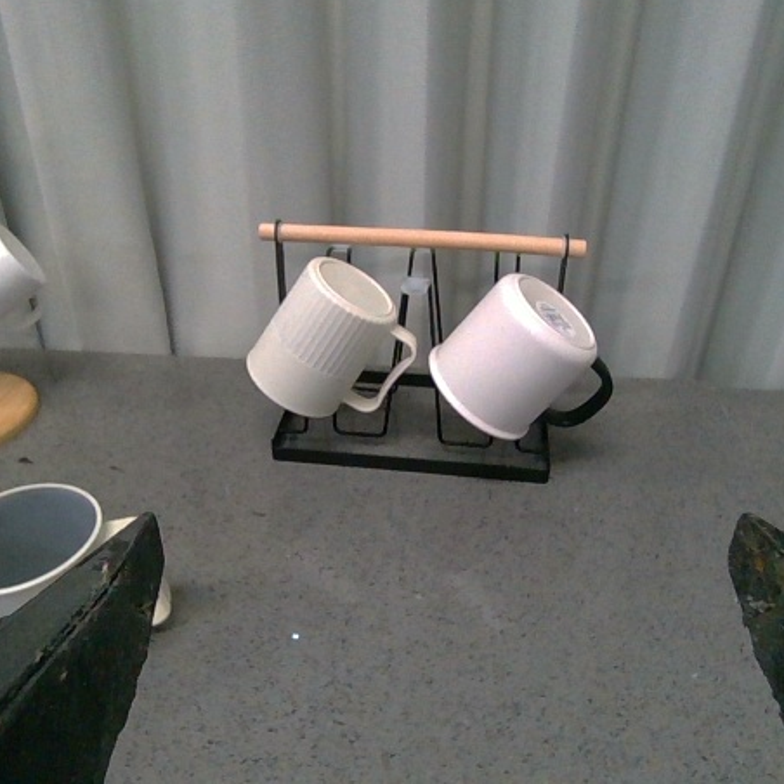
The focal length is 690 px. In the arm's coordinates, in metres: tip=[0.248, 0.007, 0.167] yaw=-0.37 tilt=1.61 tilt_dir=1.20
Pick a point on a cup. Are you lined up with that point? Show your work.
Cup: at (21, 548)
Spot straight below the gripper: below the picture
Gap right in the picture: about -0.215 m
Gap up in the picture: about 0.220 m
Picture right, in the arm's axes = (cos(yaw), sin(yaw)) = (cos(-0.37), sin(-0.37)) = (0.932, -0.362)
Picture up, in the arm's axes = (-sin(yaw), cos(yaw)) = (0.362, 0.932)
Move = gap right * picture right + gap up * picture up = -0.215 * (0.932, -0.362) + 0.220 * (0.362, 0.932) = (-0.121, 0.283) m
New position = tip + move = (0.248, 0.007) + (-0.121, 0.283) = (0.127, 0.290) m
Distance to move = sqrt((-0.121)^2 + 0.283^2) = 0.308 m
Lined up (within 0.02 m)? 0.308 >= 0.02, so no
